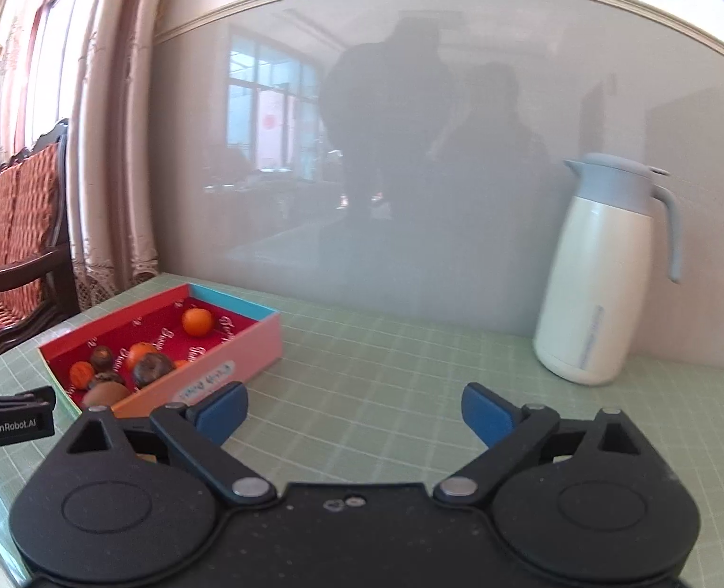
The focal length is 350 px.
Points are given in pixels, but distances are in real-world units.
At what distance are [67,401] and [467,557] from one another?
31.8 cm

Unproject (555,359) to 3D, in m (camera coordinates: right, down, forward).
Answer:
(0.239, 0.079, 0.382)

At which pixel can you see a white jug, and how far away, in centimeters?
(601,275), 32.7 centimeters

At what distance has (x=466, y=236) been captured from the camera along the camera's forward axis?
1.625ft

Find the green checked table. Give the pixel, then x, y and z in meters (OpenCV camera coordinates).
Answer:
(412, 360), at (0.061, 0.081, 0.417)

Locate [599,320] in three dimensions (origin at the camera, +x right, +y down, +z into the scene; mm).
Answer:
(269, 28, 332)

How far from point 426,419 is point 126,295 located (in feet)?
1.802

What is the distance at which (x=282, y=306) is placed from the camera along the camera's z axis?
0.540m

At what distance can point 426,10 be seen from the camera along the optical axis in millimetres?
397

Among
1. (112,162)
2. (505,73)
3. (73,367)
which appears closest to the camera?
(73,367)

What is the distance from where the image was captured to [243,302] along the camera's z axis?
0.412 meters

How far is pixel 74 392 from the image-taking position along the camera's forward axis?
283 mm

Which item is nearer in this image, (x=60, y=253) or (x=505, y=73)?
(x=505, y=73)

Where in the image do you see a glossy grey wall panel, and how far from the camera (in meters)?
[412, 171], 0.494 meters

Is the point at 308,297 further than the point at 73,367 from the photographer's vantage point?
Yes

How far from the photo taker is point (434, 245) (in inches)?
20.30

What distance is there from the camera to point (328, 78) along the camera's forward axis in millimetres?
484

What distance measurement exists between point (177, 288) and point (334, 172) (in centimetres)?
29.4

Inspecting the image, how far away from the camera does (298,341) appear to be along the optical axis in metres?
0.445

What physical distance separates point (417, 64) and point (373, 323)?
1.285 feet
